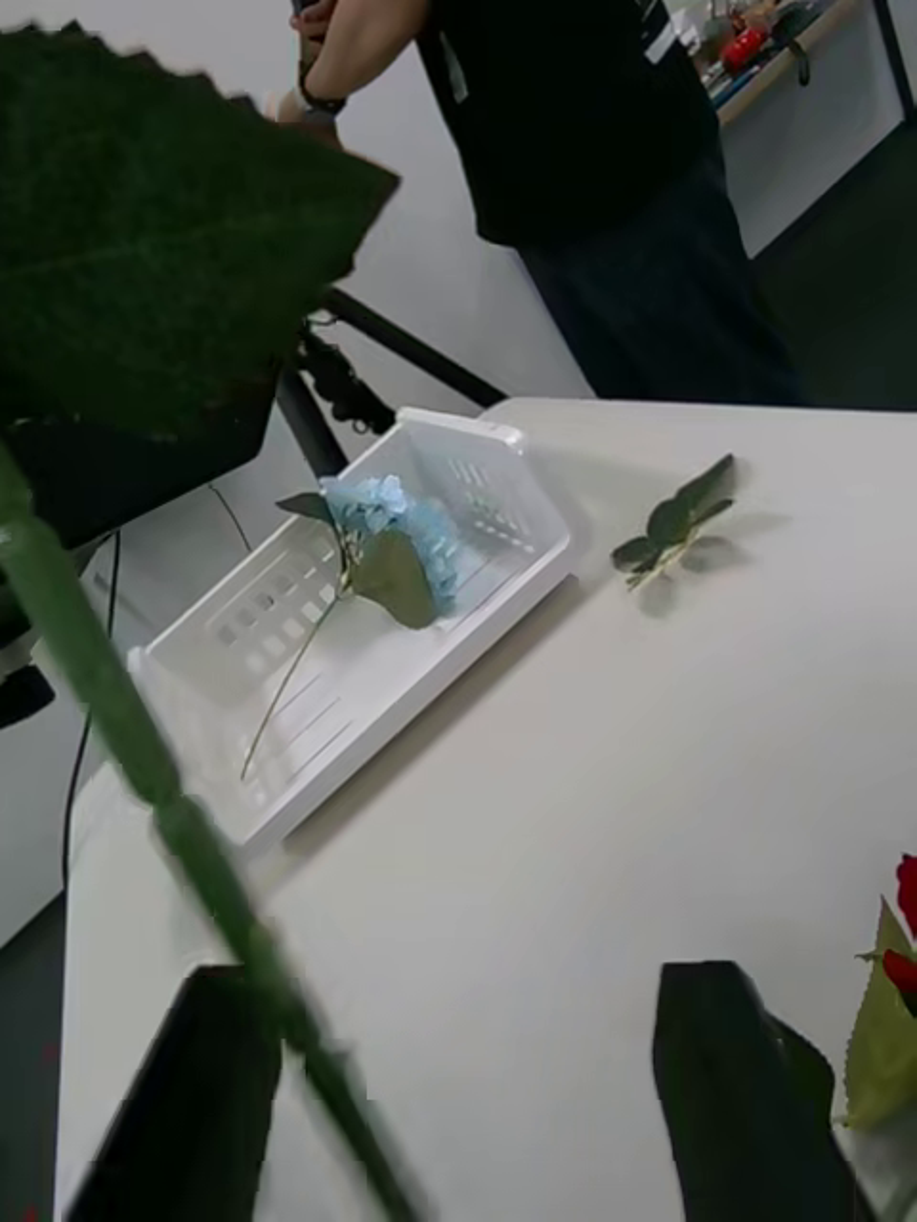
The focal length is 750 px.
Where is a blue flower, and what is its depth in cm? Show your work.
Location: (362, 510)
Opposite edges: (325, 479), (458, 573)
Size in the image = √((458 - 325)² + (573 - 479)²) = 163 px
Physical size ≈ 15.5 cm
Depth = focal length × physical size / size in the image = 750 × 15.5 / 163 = 71.3 cm
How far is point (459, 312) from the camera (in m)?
2.346
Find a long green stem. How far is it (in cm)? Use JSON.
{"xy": [42, 579], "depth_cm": 7.3}
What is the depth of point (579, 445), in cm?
74.4
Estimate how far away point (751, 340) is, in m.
1.109
